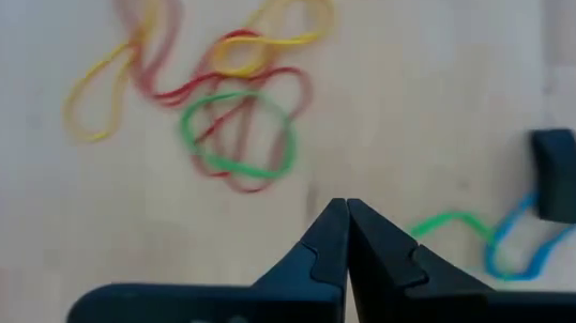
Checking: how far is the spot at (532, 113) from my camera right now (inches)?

7.7 in.

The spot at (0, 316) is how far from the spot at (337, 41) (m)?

0.253 m.

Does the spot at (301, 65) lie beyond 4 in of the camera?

Yes.

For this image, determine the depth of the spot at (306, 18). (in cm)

20.5 cm.

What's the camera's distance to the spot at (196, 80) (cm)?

20.6 cm.

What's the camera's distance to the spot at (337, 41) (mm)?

204 mm.

